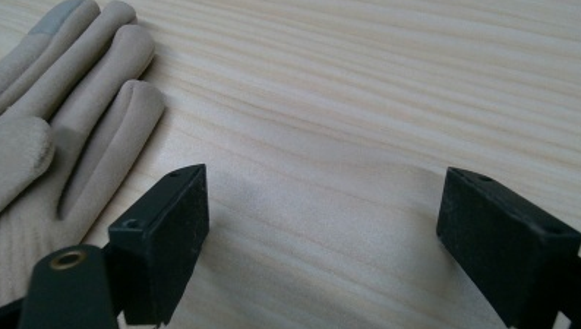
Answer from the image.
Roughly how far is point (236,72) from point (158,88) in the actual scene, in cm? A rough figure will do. Close to 3 centimeters.
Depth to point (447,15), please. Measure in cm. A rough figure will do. The depth is 15 centimeters.
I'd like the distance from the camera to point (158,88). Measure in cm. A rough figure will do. Around 14 centimeters.
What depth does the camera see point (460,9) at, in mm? Approximately 157 millimeters.
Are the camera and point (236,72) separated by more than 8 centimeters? Yes
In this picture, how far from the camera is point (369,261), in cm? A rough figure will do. Looks like 10 centimeters.
